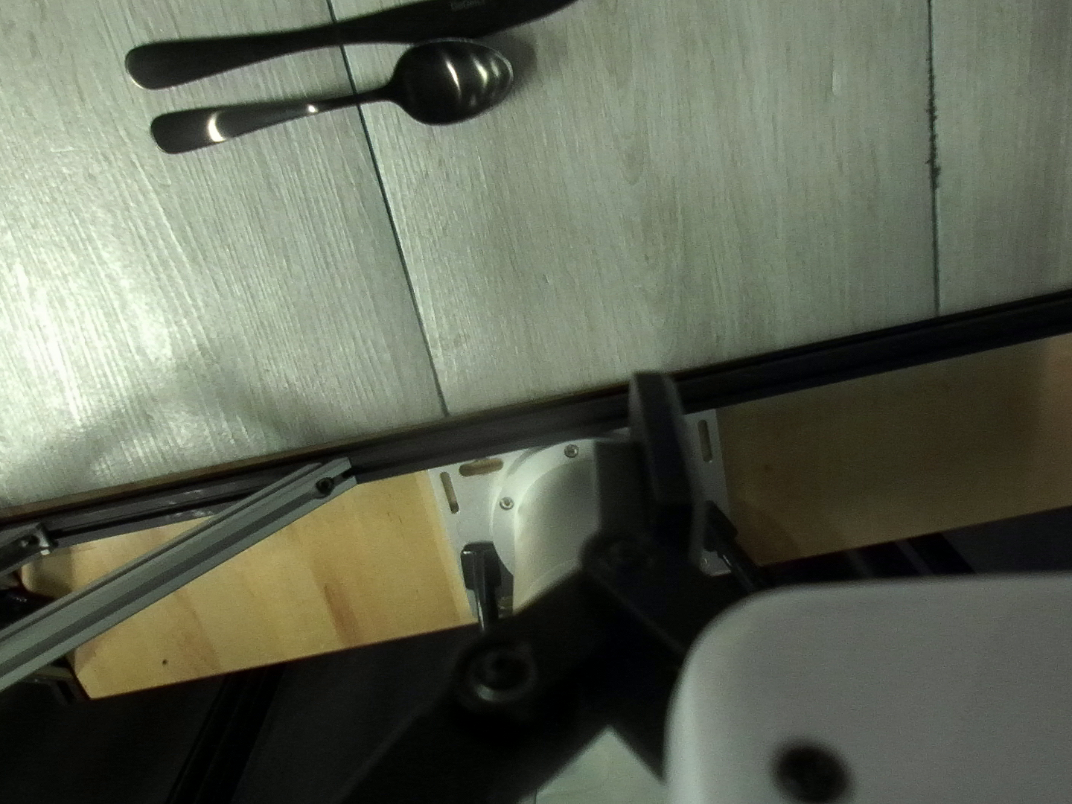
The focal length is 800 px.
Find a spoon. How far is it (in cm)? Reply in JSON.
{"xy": [450, 82], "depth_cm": 40.2}
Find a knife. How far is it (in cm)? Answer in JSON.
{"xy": [162, 62], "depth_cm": 41.1}
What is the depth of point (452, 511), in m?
0.522
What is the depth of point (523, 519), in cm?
48.8
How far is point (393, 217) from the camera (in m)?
0.447
